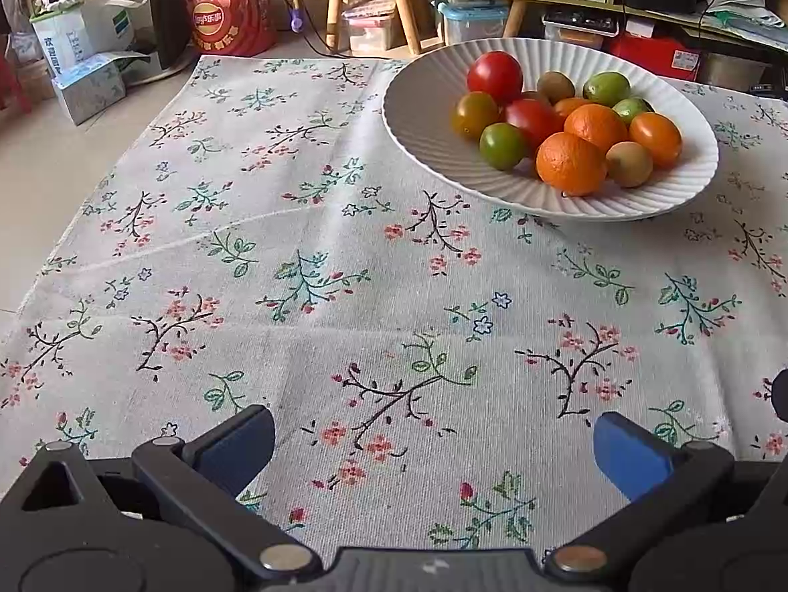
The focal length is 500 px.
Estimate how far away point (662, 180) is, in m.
0.258
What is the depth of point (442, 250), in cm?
26.2
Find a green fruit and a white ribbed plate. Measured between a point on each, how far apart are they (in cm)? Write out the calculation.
Green fruit: at (503, 146), depth ≈ 26.7 cm
White ribbed plate: at (424, 91), depth ≈ 30.8 cm
Offset in the image plane ≈ 6.8 cm
Depth offset = 30.8 − 26.7 = 4.1 cm
Total distance = √(offset in the image plane² + depth offset²) = √(6.8² + 4.1²) = 7.9 cm
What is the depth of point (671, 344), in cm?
22.1
